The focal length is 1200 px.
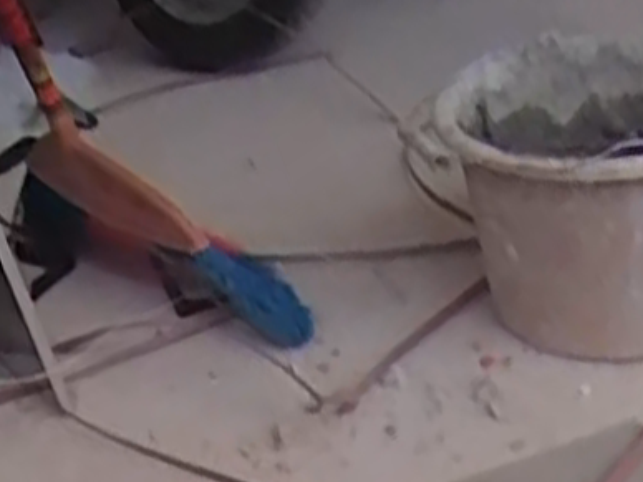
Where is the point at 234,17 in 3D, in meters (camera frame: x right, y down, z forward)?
(-0.121, -0.310, 1.663)

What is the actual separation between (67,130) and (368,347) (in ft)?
1.073

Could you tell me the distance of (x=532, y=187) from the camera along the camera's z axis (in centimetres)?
91.9

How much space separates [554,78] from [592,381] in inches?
11.54

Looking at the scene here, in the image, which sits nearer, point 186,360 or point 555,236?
point 555,236

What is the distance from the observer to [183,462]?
91.7cm

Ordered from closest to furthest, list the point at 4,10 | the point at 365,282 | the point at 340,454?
the point at 340,454 → the point at 4,10 → the point at 365,282

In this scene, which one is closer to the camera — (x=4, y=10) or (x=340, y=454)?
(x=340, y=454)

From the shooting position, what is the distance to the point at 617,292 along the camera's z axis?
94.8cm

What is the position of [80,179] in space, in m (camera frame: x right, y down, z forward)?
(-0.205, -0.052, 1.017)

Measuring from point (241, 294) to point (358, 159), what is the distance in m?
0.647

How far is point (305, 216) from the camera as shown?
1.553 metres

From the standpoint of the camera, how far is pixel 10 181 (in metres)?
1.368

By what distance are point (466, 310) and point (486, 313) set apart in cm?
1.8

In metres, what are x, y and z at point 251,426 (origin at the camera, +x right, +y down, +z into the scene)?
(-0.055, 0.145, 0.937)

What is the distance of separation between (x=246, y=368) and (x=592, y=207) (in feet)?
1.046

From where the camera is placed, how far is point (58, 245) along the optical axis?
1.218 meters

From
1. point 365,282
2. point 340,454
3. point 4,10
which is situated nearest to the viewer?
point 340,454

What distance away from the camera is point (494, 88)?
3.454ft

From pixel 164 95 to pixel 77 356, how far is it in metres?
0.657

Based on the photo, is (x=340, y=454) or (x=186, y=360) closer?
(x=340, y=454)

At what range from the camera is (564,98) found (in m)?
1.106

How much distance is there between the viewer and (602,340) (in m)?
0.981
